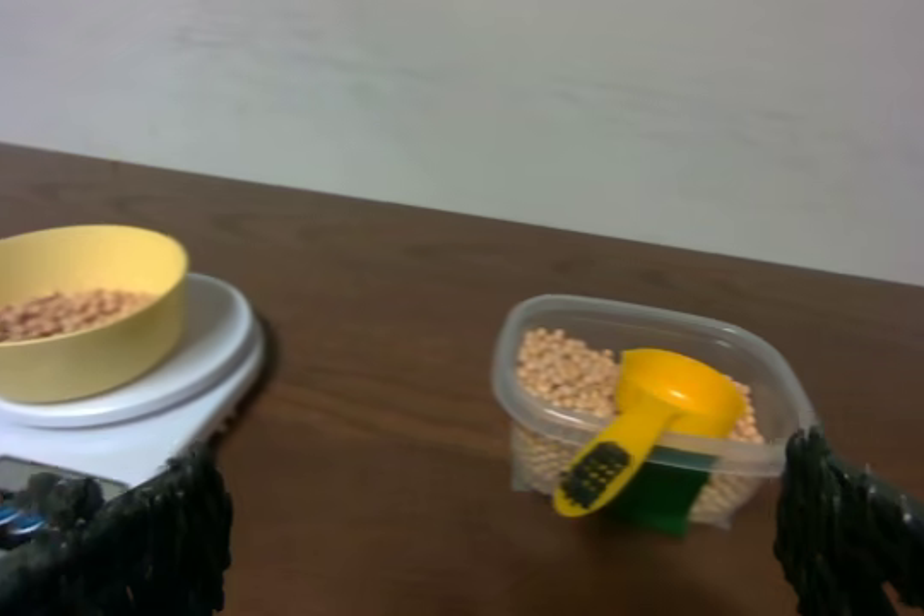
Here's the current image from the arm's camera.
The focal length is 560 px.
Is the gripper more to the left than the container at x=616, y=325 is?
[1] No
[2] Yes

2

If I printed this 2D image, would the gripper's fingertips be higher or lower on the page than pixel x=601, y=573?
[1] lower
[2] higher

2

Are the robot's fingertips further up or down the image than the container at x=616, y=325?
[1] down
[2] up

1

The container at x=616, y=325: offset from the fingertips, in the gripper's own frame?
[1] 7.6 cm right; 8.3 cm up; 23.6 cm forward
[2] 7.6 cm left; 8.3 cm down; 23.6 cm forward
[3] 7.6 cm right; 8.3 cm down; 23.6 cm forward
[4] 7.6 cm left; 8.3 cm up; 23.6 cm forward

3

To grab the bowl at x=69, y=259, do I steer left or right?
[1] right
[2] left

2

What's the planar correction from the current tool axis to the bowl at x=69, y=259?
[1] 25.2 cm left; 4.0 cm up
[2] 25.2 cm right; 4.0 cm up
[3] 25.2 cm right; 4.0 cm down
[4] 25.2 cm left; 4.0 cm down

4

